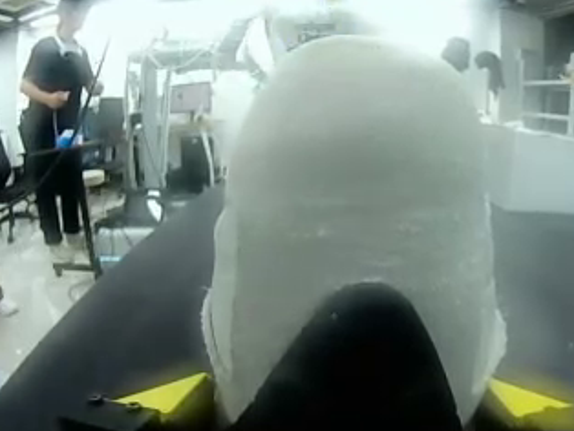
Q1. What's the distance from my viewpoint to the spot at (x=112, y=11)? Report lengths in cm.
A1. The depth is 398.7 cm.

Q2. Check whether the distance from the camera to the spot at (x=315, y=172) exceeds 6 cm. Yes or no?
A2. Yes

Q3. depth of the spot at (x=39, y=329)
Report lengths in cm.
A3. 151.5 cm.

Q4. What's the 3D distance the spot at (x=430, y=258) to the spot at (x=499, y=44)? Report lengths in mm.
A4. They're about 5396 mm apart.

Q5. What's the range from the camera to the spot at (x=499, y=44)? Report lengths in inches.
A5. It's roughly 163.6 in from the lens.

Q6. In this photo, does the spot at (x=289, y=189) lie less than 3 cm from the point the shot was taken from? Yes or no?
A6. No

